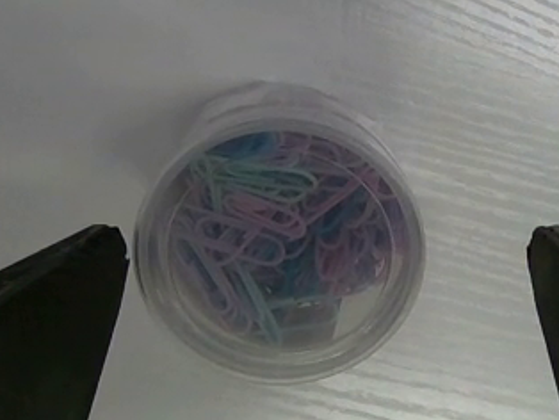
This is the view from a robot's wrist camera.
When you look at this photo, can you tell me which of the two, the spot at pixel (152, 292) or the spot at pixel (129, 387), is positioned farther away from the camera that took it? The spot at pixel (129, 387).
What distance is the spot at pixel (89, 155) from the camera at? About 18.8 centimetres from the camera.
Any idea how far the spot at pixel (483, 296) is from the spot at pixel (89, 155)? It's about 11.6 centimetres.
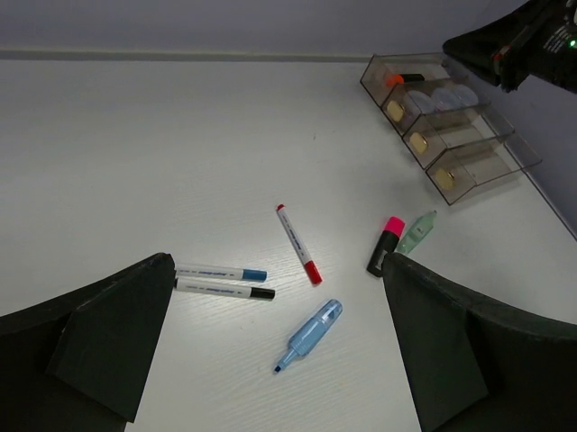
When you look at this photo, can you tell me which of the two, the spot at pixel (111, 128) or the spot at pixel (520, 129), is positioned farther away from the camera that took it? The spot at pixel (520, 129).
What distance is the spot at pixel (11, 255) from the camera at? About 36.9 centimetres from the camera.
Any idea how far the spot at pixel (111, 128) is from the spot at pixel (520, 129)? It's about 82.5 centimetres.
